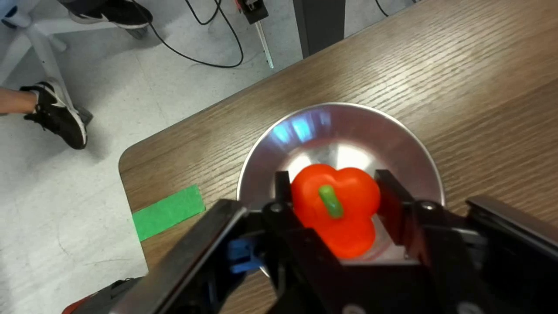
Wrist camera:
> distance camera the point at (535,166)
I need it in centimetres. Answer in a sentence.
Looking through the camera, the point at (535,166) is about 22.2 centimetres away.
> Which is more close to camera, the point at (454,125) or the point at (11,208)? Answer in a sentence.
Measured from the camera, the closer of the point at (454,125) and the point at (11,208) is the point at (454,125).
> Find the depth of the pan @ (344,124). I need it in centimetres. Answer in a sentence.
Measured from the camera, the pan @ (344,124) is 23.4 centimetres away.
> Along the viewing direction, how far away is the point at (106,106) (centimetres)? Answer in a sentence.
The point at (106,106) lies at roughly 103.7 centimetres from the camera.
> Between the point at (429,225) and the point at (389,195), which is further from where the shot was taken? Answer in a sentence.
Of the two, the point at (389,195) and the point at (429,225), the farther is the point at (389,195).
> So how far away from us is the point at (139,231) in this picture (centimetres)? Answer in a sentence.
The picture puts the point at (139,231) at a depth of 25.4 centimetres.
> Tell me how far it is between the point at (106,106) and the pan @ (344,124). I need it in centimetres. Answer in a sentence.
Measured point to point, the point at (106,106) and the pan @ (344,124) are 101.6 centimetres apart.
